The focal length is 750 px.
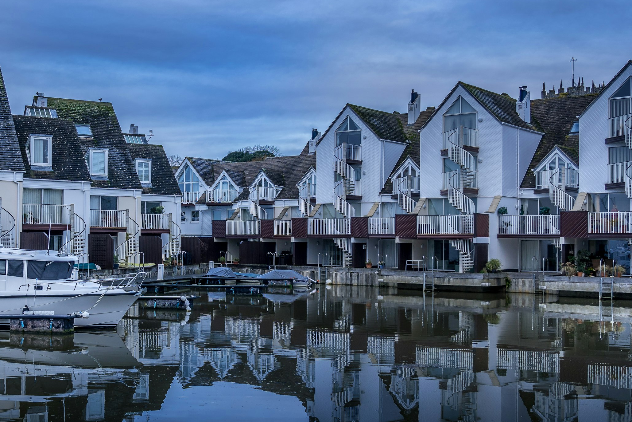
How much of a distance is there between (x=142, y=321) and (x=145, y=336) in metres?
4.01

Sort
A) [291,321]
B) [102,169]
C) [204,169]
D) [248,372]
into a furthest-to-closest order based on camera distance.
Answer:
[204,169]
[102,169]
[291,321]
[248,372]

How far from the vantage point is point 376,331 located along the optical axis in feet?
83.5

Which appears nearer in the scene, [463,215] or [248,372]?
[248,372]

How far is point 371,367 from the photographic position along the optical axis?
18687 millimetres

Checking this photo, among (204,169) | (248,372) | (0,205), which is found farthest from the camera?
(204,169)

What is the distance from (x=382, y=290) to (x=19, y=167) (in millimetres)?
21125

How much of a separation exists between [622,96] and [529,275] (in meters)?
11.0

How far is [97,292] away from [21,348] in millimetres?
3412

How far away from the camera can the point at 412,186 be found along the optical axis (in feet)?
164

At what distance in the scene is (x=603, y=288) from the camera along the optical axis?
1469 inches

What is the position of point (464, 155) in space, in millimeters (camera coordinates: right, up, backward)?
(8937, 3341, -46132)

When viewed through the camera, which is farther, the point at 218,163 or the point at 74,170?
the point at 218,163

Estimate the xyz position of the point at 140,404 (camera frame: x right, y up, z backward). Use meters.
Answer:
(-3.41, -3.74, -14.27)

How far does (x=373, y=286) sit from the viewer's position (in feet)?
150

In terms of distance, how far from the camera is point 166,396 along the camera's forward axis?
592 inches

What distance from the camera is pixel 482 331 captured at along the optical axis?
25809 millimetres

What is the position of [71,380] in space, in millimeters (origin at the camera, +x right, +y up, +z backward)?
(-5383, -3733, -16120)

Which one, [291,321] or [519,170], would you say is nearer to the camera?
[291,321]

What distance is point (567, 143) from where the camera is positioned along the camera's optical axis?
155 ft

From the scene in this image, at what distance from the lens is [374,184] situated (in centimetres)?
5221

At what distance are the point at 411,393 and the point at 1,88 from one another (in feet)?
104

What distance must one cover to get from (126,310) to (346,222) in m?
27.8
